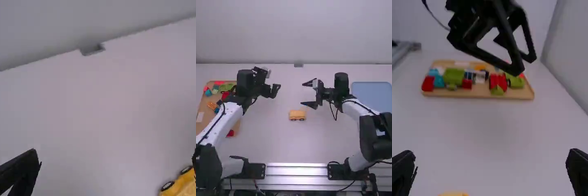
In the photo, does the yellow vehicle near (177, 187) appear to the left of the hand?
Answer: No.
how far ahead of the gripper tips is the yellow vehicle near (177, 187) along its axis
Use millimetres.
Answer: 101 mm.
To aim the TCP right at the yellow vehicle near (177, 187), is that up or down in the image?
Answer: Down.
